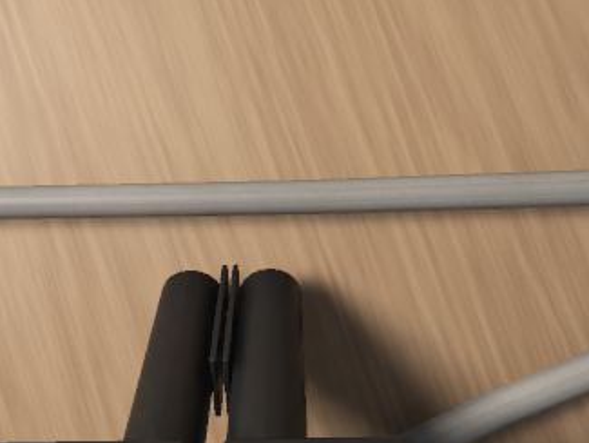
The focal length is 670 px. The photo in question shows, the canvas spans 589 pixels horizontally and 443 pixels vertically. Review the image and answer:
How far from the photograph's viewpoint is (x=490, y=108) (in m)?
0.112

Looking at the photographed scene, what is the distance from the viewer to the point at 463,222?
11.3 cm

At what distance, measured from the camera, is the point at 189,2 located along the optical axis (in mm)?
116

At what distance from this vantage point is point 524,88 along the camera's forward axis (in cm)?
11.1

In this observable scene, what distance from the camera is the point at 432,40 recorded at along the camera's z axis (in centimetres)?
11.2

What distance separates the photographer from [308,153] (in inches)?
4.52

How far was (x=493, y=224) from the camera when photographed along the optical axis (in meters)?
0.112

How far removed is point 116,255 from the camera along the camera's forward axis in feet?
0.387

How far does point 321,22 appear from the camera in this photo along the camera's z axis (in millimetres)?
114
